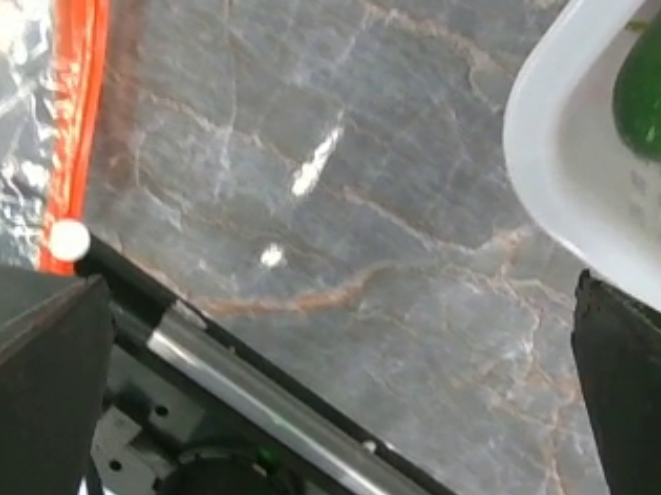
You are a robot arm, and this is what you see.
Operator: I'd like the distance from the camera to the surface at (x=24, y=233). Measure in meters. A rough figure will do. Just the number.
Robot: 0.32
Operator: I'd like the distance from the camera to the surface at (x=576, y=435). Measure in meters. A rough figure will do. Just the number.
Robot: 0.36
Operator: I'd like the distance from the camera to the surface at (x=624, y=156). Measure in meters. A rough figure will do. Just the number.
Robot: 0.23
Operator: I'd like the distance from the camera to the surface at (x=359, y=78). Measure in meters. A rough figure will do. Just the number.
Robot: 0.31
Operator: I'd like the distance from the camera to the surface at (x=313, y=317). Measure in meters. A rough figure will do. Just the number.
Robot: 0.35
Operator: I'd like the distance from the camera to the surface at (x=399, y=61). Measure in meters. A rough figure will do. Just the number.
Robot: 0.30
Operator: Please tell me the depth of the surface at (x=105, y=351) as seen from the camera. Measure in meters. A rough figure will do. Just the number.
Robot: 0.15
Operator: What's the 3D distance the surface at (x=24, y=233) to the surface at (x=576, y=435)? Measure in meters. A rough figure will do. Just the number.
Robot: 0.24
